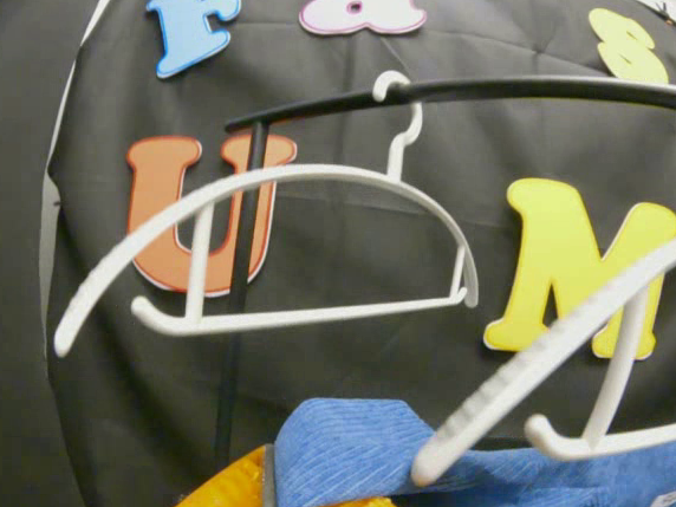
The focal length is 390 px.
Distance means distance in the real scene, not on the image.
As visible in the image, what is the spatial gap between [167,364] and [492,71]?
76.5cm

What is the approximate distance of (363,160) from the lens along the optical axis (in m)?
0.541

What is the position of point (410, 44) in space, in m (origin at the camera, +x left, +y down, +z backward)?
(-0.133, -0.395, -0.533)

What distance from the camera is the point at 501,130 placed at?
1.687ft

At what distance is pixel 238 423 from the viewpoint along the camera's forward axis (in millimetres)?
515

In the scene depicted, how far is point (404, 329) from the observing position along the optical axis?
1.683 feet

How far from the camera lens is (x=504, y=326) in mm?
494

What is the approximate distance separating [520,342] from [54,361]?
0.825 m

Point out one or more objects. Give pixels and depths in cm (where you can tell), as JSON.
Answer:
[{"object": "blue garment", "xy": [475, 488]}, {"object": "black rail", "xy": [533, 91], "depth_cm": 17.8}]

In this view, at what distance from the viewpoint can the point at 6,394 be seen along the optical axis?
42.5 centimetres

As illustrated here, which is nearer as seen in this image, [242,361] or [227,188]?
[227,188]

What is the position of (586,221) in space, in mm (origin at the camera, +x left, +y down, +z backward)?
(-377, -62, -478)

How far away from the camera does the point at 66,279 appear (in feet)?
1.890

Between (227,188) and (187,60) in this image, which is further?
(187,60)

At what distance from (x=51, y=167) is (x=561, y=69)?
3.174ft

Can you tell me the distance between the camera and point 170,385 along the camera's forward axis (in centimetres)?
54.0

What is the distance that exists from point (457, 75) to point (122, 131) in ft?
1.926
